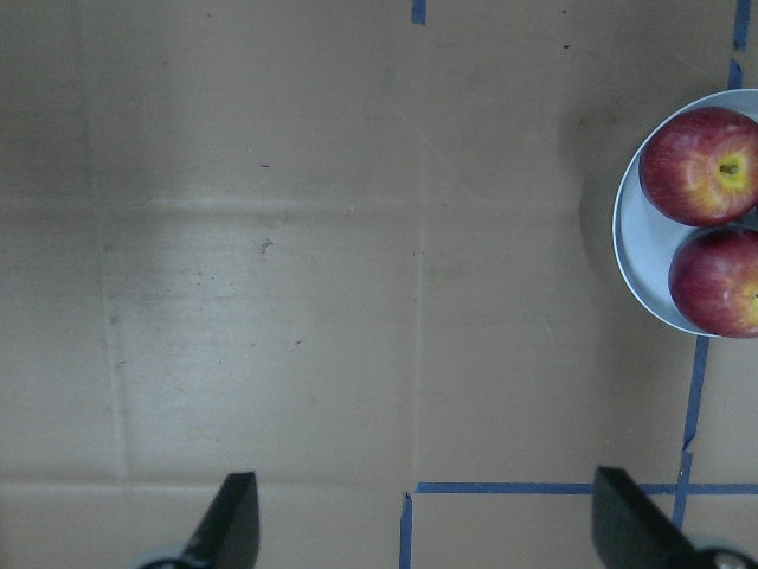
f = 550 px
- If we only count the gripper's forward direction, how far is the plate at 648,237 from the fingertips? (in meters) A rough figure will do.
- About 0.26 m.
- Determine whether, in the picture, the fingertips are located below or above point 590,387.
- Below.
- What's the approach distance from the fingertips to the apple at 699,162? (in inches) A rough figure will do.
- About 8 in.
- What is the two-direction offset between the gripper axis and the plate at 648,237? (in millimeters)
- 188 mm right, 70 mm up.
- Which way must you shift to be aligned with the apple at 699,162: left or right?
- Right.
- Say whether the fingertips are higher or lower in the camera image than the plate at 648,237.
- Lower.
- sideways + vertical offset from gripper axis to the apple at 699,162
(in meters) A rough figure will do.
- 0.19 m right, 0.12 m up.
